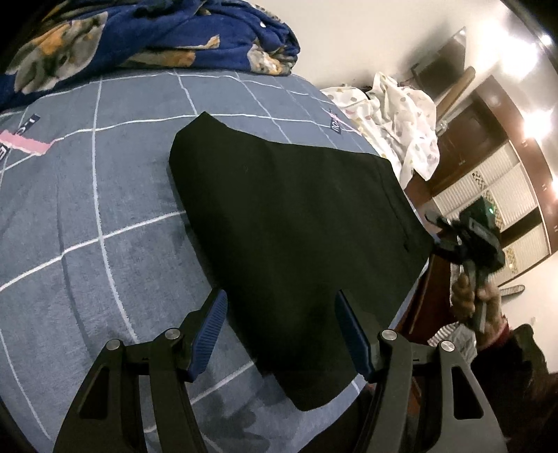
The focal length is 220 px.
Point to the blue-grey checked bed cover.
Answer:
[87, 227]

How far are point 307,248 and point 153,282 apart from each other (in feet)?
0.35

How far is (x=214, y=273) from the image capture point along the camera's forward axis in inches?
5.43

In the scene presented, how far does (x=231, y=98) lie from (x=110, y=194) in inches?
8.73

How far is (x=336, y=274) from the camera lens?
0.15 meters

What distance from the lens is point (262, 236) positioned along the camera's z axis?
0.14 meters

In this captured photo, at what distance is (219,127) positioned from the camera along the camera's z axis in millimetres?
163

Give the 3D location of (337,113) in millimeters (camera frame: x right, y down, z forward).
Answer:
(149, -315, 471)

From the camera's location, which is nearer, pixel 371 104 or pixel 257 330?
pixel 257 330

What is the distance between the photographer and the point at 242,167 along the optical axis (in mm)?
156

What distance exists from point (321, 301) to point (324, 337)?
0.03 metres

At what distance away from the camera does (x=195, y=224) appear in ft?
0.45

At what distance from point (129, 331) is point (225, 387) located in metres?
0.07

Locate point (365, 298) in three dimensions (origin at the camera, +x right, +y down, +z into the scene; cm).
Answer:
(6.9, 5.0, 15.7)

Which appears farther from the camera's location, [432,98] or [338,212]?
[432,98]

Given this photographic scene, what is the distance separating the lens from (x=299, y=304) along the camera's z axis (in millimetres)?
127

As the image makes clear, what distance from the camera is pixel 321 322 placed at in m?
0.13

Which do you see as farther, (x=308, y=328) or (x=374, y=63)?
(x=374, y=63)

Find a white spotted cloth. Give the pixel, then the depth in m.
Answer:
(401,115), 0.719 m
